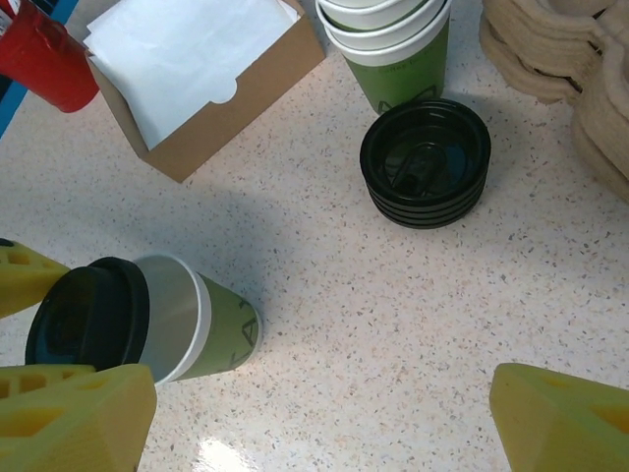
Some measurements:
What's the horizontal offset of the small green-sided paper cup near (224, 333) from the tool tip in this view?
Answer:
Estimate: 6.4 centimeters to the left.
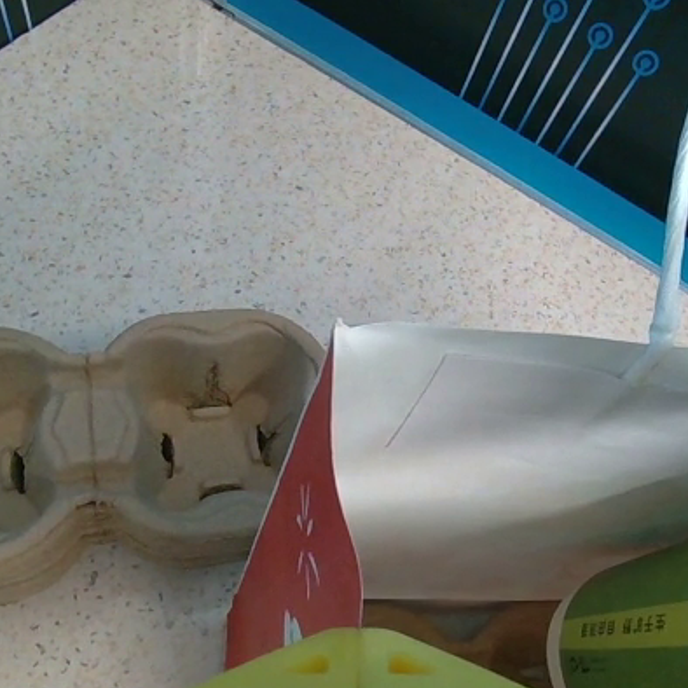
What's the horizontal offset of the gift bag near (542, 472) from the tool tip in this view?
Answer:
Estimate: 4.6 centimeters to the right.
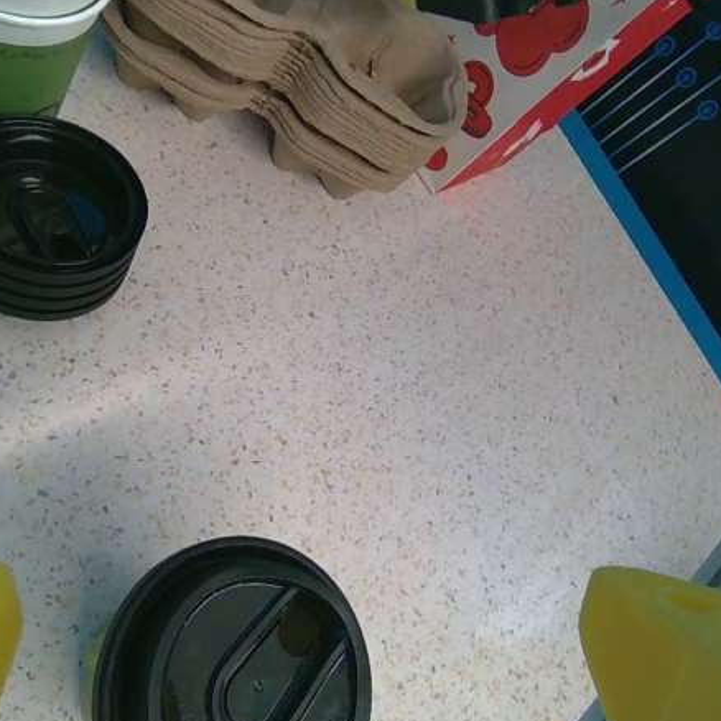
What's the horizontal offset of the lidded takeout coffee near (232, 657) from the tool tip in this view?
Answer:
Estimate: 1.9 centimeters to the left.
